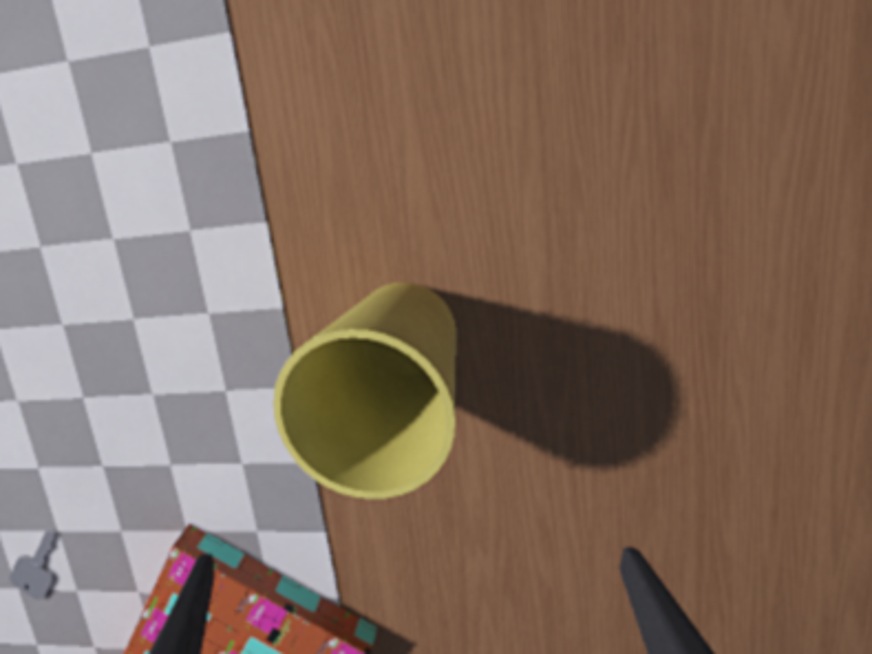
How far forward until the jaws are level with the cup at (374,394)? -> 202 millimeters.
How far forward until the jaws are level with the key at (34,571)? -> 250 millimeters.
How far forward until the jaws are level with the box at (250,650)? -> 194 millimeters.
Side of the box at (250,650) with respect to the end effector: left or right? -> Left.
Give me the in-plane correction for aiming the gripper at the key at (34,571). -> 219 millimeters to the left and 274 millimeters down.
distance left right from fingers to the cup at (374,394)? -> 3 millimeters to the left.
